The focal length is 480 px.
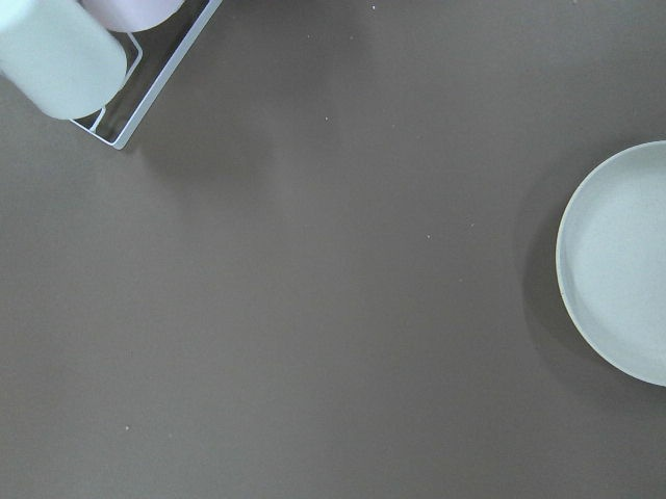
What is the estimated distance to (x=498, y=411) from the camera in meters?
0.404

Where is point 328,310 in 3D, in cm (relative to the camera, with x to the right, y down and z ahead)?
(-0.4, 5.0, 41.3)

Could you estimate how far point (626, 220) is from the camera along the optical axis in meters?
0.410

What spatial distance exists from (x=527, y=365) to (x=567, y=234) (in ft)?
0.378

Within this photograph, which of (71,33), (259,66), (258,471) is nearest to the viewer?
(71,33)

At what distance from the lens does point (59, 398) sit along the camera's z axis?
412 millimetres

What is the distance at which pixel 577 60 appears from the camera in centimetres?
42.5

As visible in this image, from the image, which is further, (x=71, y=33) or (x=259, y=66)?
(x=259, y=66)

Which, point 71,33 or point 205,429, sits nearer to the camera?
point 71,33

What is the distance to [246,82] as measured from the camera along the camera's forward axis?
42.9cm

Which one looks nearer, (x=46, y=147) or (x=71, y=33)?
(x=71, y=33)

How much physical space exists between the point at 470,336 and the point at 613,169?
182 millimetres

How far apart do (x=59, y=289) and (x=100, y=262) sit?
4.2cm

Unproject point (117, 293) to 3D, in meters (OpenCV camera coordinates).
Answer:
(-0.187, 0.036, 0.418)

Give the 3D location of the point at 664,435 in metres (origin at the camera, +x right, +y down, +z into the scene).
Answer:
(0.275, 0.152, 0.400)

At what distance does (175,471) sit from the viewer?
15.97 inches

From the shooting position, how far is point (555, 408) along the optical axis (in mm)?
403

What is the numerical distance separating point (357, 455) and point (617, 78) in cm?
39.6

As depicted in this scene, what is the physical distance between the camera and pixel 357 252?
0.416m

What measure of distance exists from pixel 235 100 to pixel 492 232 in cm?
25.2

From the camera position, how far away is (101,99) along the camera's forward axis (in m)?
0.336

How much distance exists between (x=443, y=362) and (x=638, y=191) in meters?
0.220

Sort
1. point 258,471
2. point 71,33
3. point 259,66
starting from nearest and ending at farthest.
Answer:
point 71,33
point 258,471
point 259,66
